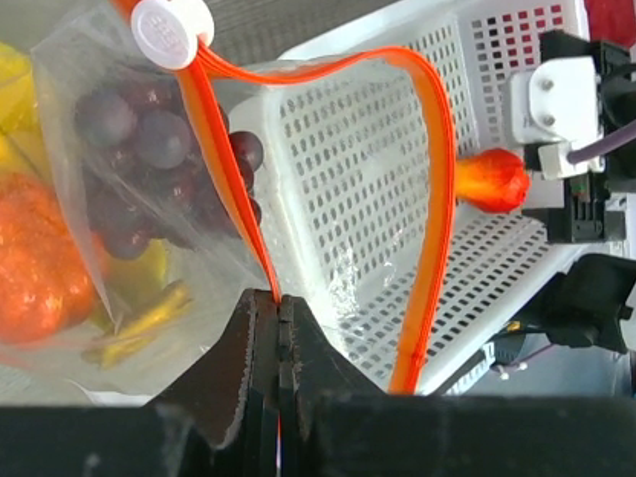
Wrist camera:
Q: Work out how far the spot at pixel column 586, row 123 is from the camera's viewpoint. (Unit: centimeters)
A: Close to 34 cm.
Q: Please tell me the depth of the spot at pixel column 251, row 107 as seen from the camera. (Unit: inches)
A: Around 13 in.
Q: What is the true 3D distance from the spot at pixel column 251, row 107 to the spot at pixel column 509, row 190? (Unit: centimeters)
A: Just about 31 cm.
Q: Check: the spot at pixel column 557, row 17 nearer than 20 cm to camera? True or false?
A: False.
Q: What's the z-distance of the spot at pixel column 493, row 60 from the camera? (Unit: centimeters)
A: Looks like 56 cm.
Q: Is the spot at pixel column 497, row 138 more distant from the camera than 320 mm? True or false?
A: True.
